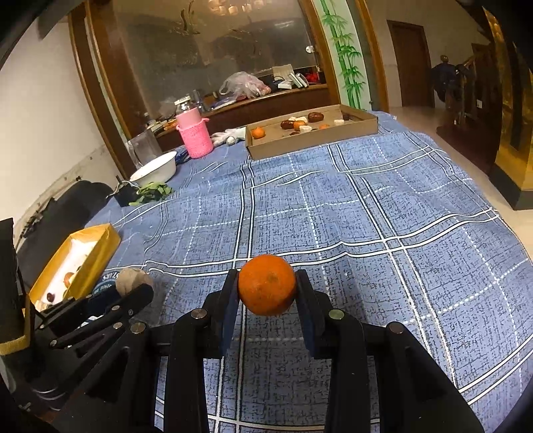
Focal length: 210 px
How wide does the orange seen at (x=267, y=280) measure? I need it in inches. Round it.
1
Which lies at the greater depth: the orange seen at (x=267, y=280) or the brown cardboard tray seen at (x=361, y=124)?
brown cardboard tray
